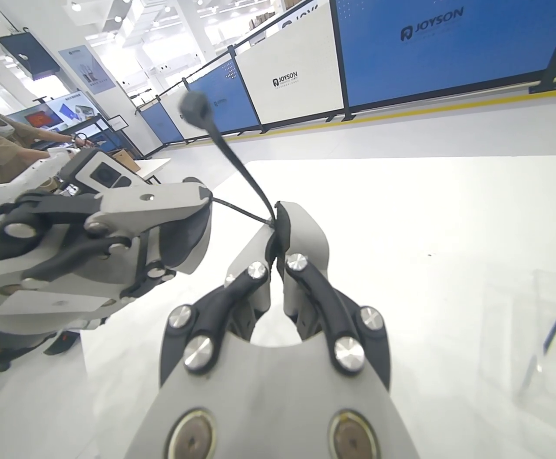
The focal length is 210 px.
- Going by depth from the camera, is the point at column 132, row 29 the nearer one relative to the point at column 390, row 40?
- No
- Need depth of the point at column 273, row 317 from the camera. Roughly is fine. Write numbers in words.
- Twenty-five centimetres
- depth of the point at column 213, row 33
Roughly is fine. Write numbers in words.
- Four hundred eight centimetres
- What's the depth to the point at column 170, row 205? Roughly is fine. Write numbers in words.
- Ten centimetres
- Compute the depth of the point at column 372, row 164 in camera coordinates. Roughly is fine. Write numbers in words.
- Forty-one centimetres
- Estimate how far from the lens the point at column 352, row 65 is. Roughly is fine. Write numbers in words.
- One hundred ninety-four centimetres
